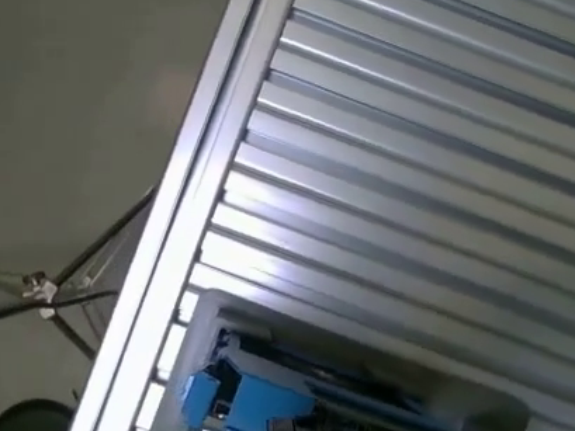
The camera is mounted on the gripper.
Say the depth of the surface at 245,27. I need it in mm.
353mm
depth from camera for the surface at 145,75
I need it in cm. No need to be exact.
118cm
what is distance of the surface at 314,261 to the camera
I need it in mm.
344mm
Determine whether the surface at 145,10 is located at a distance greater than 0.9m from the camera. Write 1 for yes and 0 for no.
1
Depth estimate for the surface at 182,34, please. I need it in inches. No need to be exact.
47in
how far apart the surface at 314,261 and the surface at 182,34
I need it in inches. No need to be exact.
38in
